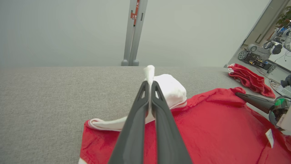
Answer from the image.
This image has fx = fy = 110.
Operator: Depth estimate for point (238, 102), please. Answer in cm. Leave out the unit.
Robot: 28.3
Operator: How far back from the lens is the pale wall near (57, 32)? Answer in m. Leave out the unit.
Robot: 0.461
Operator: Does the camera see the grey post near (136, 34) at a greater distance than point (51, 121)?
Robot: Yes.
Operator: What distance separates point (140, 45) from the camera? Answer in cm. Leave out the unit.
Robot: 64.1
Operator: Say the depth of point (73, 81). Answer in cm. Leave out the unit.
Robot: 25.1
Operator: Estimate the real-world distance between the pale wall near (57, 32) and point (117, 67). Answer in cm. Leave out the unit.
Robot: 35.5
